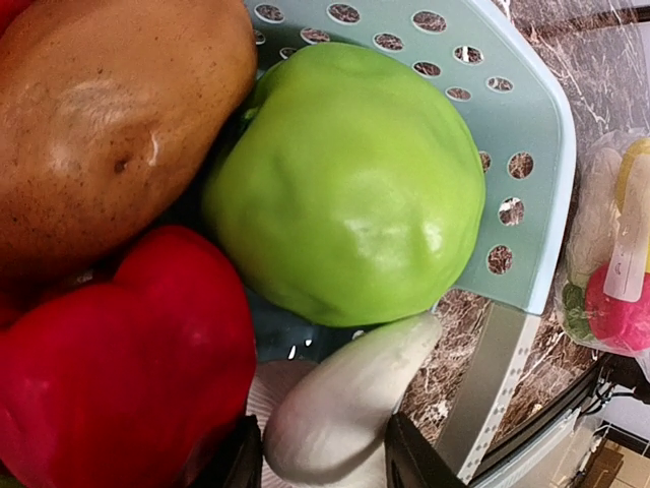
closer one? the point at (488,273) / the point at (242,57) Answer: The point at (242,57).
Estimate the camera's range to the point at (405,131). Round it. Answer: About 0.06 metres.
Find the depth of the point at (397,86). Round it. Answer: About 0.07 metres.
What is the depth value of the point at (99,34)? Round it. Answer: About 0.04 metres.
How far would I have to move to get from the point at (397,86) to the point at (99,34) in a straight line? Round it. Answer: About 0.06 metres.
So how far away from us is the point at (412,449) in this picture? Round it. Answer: About 0.07 metres.
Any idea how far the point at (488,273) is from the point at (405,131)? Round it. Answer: About 0.05 metres.
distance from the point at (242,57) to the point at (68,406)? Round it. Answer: About 0.07 metres.
